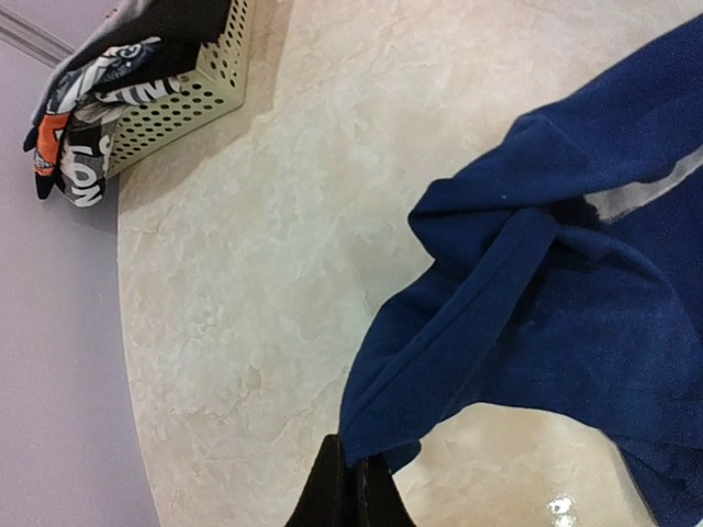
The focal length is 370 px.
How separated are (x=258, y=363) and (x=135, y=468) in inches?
8.76

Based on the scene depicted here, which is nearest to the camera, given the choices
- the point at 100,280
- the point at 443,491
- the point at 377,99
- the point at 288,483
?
the point at 443,491

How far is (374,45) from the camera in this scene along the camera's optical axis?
29.0cm

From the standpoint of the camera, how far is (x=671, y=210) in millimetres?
168

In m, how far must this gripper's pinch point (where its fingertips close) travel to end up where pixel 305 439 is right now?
0.17

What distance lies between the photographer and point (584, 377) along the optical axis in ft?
0.56

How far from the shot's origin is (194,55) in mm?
248

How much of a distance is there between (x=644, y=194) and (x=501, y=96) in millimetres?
120

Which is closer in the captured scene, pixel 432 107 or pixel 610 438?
pixel 610 438

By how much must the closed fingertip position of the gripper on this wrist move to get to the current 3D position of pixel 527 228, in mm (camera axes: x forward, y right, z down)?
(73, 85, -67)

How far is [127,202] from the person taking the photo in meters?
0.40

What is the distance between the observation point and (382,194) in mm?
257

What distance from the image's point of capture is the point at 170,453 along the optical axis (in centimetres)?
29.3

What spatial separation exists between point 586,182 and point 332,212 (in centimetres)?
17.2

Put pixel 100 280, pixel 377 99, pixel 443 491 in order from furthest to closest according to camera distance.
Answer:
pixel 100 280 > pixel 377 99 > pixel 443 491

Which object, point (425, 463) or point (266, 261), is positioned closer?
point (425, 463)

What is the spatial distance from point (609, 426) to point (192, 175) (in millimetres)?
398

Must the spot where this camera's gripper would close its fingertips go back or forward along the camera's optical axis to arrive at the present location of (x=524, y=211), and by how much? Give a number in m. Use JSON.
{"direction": "forward", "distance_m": 0.080}

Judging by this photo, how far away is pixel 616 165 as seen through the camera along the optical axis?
176mm

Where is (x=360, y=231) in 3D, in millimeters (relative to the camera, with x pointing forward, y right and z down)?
(259, 8, -19)

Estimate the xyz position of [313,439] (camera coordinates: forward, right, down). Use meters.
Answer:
(0.240, -0.025, 0.127)

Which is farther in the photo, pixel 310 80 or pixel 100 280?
pixel 100 280

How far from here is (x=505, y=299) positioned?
15.1 centimetres

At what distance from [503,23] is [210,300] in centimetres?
33.7

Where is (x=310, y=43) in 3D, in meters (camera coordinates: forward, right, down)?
(0.323, -0.038, -0.209)

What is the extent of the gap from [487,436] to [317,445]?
11.5 centimetres

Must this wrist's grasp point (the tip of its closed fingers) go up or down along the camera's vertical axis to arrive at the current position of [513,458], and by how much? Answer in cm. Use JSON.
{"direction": "down", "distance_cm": 6.6}
